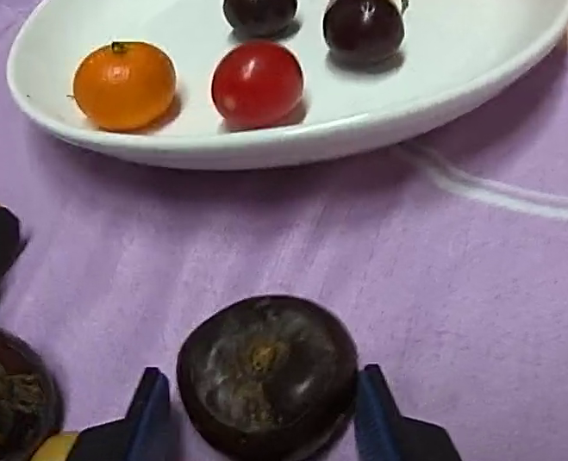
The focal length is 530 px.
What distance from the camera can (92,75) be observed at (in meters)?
0.178

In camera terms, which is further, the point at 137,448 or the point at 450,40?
the point at 450,40

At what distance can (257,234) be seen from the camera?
0.536 feet

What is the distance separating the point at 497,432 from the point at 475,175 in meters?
0.083

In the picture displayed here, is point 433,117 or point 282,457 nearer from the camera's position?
point 282,457

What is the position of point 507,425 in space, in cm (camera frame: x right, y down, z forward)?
(5.4, 4.6, 11.3)

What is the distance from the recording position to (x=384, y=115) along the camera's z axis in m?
0.133

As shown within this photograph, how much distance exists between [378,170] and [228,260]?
0.186ft

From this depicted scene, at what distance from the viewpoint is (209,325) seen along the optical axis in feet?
0.411

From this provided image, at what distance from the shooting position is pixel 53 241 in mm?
180

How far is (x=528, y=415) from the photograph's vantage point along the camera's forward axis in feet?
0.372

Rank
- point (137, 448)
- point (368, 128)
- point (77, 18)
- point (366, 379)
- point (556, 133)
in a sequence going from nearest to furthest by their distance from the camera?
point (137, 448), point (366, 379), point (368, 128), point (556, 133), point (77, 18)

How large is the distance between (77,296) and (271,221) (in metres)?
0.068

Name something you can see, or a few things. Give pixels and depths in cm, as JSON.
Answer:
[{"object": "dark fruit", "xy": [267, 377], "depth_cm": 11.3}]

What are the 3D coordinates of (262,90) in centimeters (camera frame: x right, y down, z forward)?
(-0.7, -4.4, 16.5)

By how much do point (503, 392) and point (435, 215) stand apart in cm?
5.8

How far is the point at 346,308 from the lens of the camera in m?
0.142

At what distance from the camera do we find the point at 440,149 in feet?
0.562
